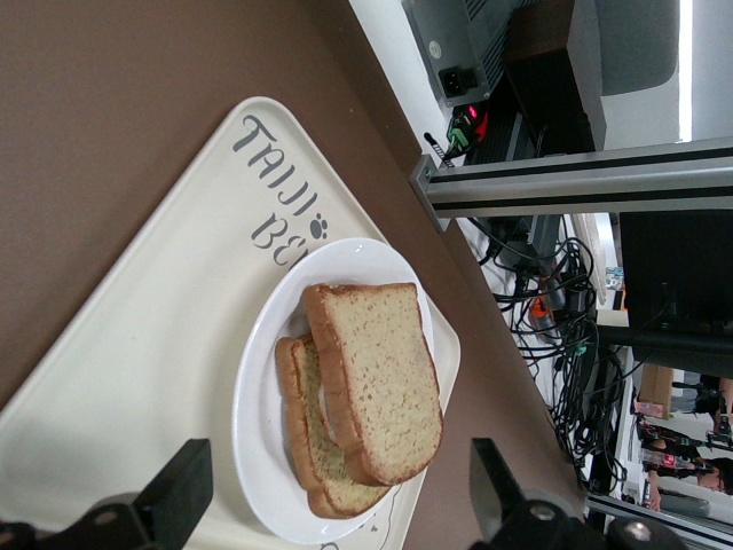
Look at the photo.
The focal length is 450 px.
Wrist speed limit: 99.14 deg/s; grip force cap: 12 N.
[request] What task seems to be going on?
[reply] Handling bread slices on a plate
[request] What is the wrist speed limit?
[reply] 99.14 deg/s
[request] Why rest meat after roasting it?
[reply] Resting helps the meat keep its juices when it is cut.
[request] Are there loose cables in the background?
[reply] Yes, there is a tangle of black cables in the background.
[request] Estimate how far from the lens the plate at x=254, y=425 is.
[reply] 29.4cm
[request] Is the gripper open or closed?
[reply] The gripper is open.
